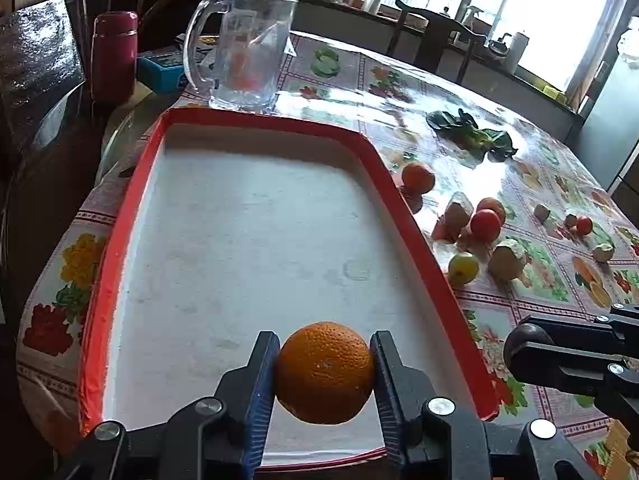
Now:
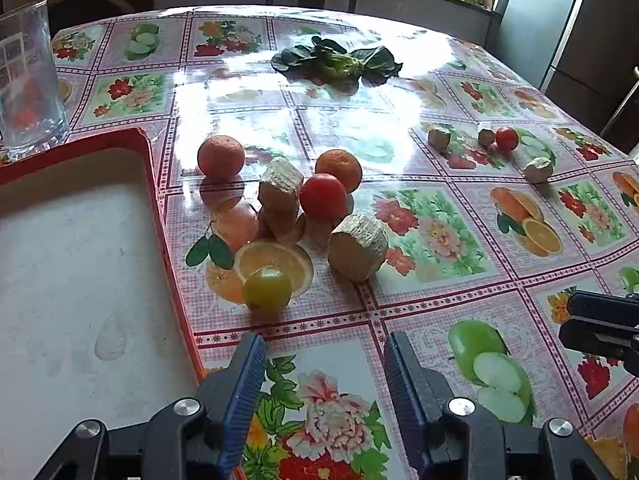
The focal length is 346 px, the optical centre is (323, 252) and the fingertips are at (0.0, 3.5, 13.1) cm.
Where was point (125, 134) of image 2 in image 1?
[350, 134]
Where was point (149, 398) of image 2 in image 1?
[392, 312]
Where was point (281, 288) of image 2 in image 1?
[474, 268]
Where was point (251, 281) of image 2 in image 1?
[460, 258]
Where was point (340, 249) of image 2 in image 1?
[500, 257]
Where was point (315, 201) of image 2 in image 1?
[482, 226]
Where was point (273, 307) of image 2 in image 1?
[467, 279]
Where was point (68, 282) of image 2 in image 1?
[309, 220]
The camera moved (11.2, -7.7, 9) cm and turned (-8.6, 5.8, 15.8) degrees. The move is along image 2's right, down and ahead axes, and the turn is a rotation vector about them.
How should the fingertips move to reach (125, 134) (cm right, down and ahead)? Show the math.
Match in image 1: (350, 134)
Lens distortion: too large to triangulate
Depth by eye ≈ 23.6 cm
Right of the camera ≈ -16.1 cm
Down from the camera ≈ -9.6 cm
Offset = (right, down, depth) - fingertips = (-16.1, -9.6, 23.6) - (0.0, 3.5, 13.1) = (-16.1, -13.1, 10.5) cm
Between the fingers? no
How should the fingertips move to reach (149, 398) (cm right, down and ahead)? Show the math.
Match in image 1: (392, 312)
Lens distortion: too large to triangulate
Depth by eye ≈ 14.4 cm
Right of the camera ≈ -8.6 cm
Down from the camera ≈ 7.3 cm
Offset = (right, down, depth) - fingertips = (-8.6, 7.3, 14.4) - (0.0, 3.5, 13.1) = (-8.6, 3.8, 1.3) cm
Between the fingers? no
